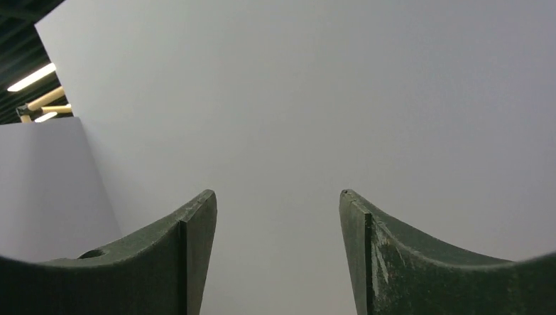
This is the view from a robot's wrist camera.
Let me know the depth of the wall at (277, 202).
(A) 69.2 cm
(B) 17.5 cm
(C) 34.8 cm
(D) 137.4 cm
A
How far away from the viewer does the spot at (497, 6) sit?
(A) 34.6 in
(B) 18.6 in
B
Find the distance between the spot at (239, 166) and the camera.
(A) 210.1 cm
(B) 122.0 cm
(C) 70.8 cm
C
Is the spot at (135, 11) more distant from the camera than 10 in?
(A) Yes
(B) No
A
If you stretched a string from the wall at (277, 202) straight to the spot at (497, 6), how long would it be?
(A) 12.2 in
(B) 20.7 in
B
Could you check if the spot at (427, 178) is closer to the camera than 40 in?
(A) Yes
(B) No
A
